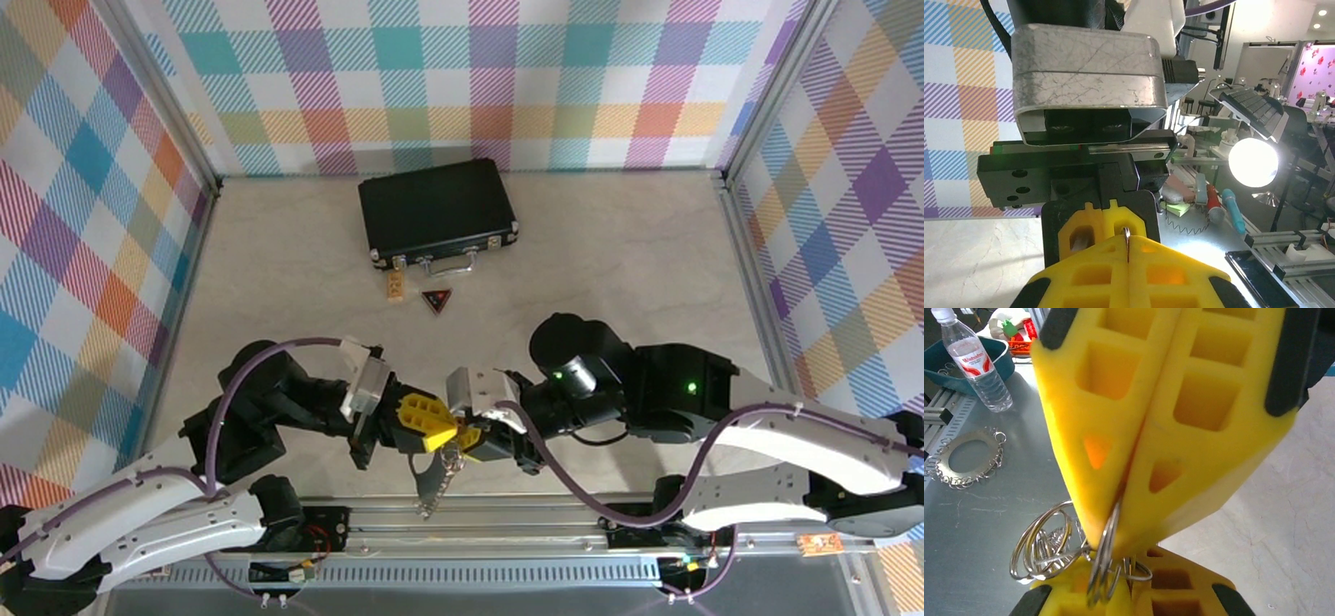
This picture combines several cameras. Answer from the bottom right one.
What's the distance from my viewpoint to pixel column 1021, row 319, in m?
0.784m
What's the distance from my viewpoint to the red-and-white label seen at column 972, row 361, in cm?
49.4cm
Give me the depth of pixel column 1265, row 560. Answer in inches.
15.5in
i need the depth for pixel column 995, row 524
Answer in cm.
45.6cm
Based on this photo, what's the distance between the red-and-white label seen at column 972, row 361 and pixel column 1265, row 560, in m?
0.642m
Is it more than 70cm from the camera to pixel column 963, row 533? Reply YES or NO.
NO
